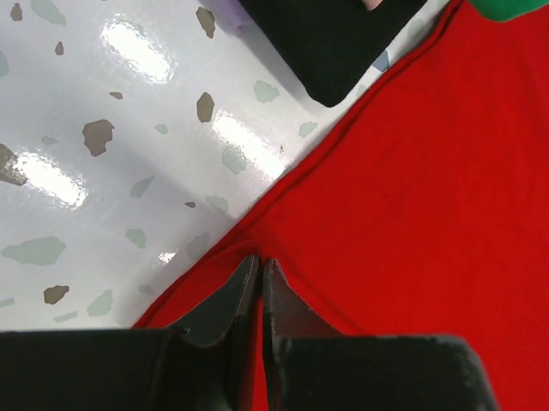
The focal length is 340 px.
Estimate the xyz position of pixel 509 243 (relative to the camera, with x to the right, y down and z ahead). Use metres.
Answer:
(0.176, 0.027, 0.254)

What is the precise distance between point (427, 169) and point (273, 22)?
134mm

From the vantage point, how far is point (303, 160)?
184 mm

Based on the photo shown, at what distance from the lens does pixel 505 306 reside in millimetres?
273

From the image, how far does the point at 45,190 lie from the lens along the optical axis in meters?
0.150

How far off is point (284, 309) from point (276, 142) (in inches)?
4.28

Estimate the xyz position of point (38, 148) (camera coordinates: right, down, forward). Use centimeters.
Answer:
(-10.6, -2.6, 14.5)

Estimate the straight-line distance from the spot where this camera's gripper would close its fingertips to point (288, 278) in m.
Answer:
0.057

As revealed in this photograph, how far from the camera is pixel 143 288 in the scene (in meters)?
0.176

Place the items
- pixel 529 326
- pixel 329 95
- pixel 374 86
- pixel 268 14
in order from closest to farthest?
pixel 268 14, pixel 329 95, pixel 374 86, pixel 529 326

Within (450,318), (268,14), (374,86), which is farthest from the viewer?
(450,318)

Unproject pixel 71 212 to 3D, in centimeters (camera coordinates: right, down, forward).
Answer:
(-9.8, 0.2, 15.6)

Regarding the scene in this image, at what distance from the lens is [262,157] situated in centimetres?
17.7

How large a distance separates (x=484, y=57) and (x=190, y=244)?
0.204 m

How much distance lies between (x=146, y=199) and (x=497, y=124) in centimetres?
22.2

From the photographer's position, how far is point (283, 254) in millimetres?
194

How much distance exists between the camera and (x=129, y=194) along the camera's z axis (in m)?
0.162

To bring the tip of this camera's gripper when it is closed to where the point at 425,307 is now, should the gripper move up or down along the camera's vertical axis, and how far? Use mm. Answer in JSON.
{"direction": "down", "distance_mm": 49}

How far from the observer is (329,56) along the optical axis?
142 mm

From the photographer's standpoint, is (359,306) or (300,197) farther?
(359,306)

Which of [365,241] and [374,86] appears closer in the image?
[374,86]

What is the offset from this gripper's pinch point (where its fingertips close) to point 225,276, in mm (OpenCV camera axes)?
(-22, 13, 37)

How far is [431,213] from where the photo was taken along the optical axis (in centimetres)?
22.2

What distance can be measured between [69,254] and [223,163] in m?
0.087

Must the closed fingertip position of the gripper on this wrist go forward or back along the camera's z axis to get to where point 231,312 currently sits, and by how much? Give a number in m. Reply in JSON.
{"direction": "back", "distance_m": 0.063}

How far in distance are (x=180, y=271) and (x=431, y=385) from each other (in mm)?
165

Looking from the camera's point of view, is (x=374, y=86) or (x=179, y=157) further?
(x=374, y=86)
